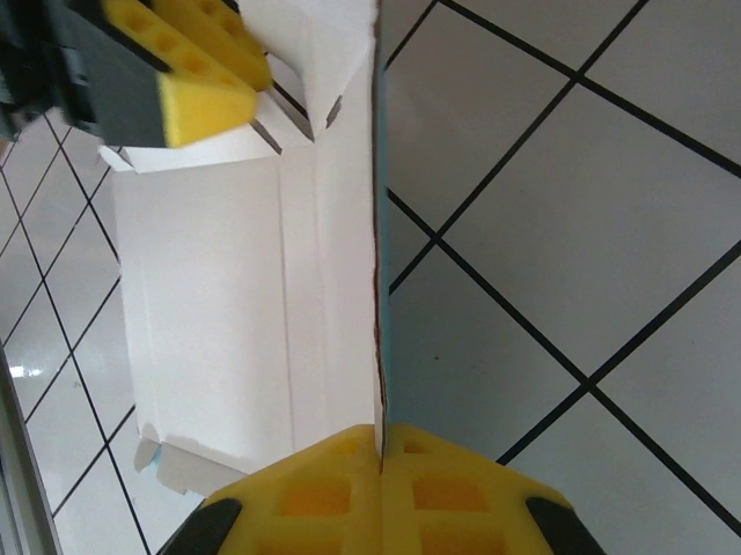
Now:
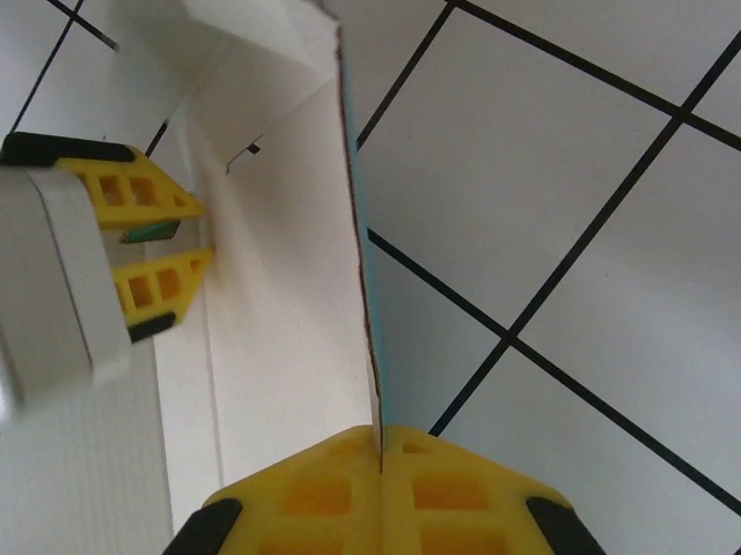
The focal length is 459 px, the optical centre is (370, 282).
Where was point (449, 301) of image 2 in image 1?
[536, 343]
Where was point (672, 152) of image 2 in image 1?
out of view
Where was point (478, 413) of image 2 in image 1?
[550, 447]
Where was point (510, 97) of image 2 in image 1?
[617, 168]
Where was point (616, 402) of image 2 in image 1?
[686, 463]
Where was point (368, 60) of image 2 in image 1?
[491, 124]
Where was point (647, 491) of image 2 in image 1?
out of view
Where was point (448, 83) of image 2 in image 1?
[560, 150]
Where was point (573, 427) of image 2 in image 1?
[640, 477]
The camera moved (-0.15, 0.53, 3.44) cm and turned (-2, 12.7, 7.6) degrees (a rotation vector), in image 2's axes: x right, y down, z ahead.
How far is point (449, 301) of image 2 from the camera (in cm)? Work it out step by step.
Same point in image 1: (536, 343)
Lens distortion: small
With the camera's turn undone = (536, 343) rotated by (2, -12.7, -7.6) degrees = (433, 309)
Shift in x = 433 − 449 = -16 px
Pixels from centre = 433 − 370 = 63 px
Depth = (focal length × move right − pixels from centre × move ahead) ÷ shift = (459 × (-0.15) − 63 × 3.44) ÷ (-16) = (-68.85 − 216.72) ÷ (-16) = -285.57 ÷ (-16) = 17.8 cm
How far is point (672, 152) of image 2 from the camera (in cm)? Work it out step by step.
Same point in image 1: out of view, so can't triangulate
Depth ≈ 16.1 cm
